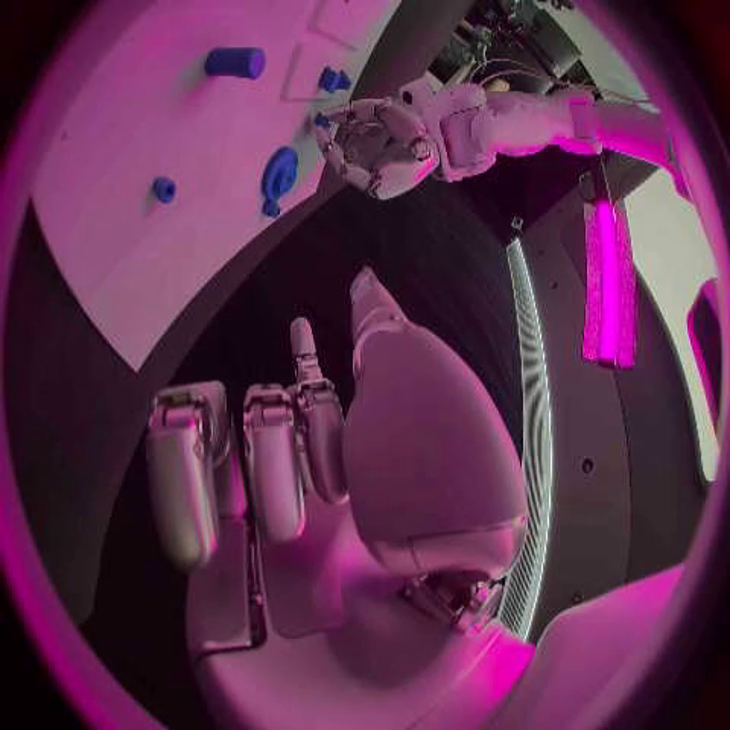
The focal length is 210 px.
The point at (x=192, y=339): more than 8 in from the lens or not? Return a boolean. True
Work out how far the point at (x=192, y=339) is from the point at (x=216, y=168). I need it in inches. Roughly 8.2 in.
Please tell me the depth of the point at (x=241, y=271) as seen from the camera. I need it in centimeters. Roughly 29.1 cm.
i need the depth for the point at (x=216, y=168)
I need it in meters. Roughly 0.122 m.
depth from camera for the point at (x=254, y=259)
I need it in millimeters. Roughly 313 mm.
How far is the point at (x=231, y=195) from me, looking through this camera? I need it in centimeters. Roughly 16.4 cm.
